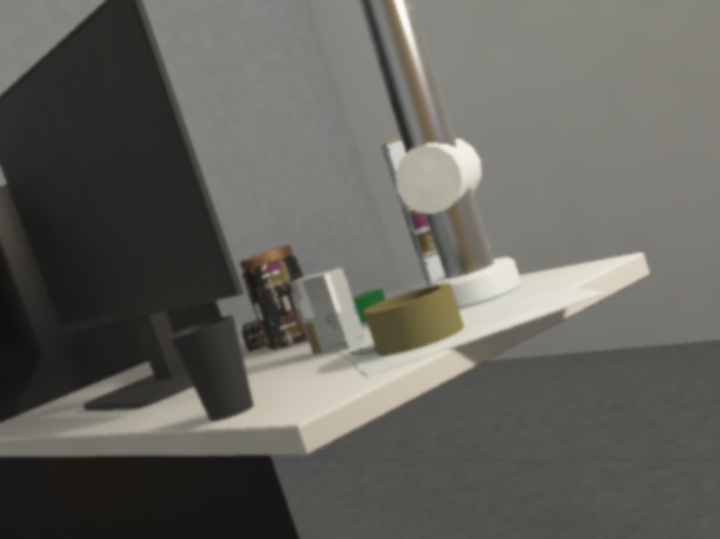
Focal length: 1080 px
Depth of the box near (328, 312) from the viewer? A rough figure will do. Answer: 1.3 metres
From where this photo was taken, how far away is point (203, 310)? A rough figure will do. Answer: 2.0 metres
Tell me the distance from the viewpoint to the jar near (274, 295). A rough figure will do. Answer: 1.4 metres
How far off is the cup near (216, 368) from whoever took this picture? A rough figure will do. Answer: 1.1 metres
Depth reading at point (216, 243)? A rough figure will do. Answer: 1.2 metres
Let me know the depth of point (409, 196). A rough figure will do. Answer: 1.3 metres
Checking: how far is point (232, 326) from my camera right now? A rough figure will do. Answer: 1.1 metres
